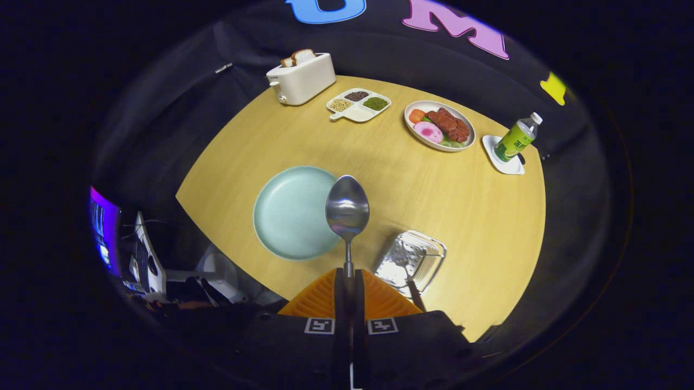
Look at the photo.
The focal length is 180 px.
The distance between the camera and the divided dish located at x=359, y=104 comes out to 17.2 inches.
The distance between the camera and the plate located at x=287, y=212 comes out to 13.7 inches.
The distance between the camera and the steel spoon located at x=347, y=208 comes out to 6.6 inches.
The distance between the camera and the white toaster located at x=303, y=80 comes out to 15.5 inches.
The distance between the camera and the wooden table located at x=434, y=200 comes out to 12.9 inches.
The distance between the camera and the surface at x=449, y=270 comes out to 10.7 inches.
The surface at x=385, y=129 appears at a camera distance of 16.1 inches.
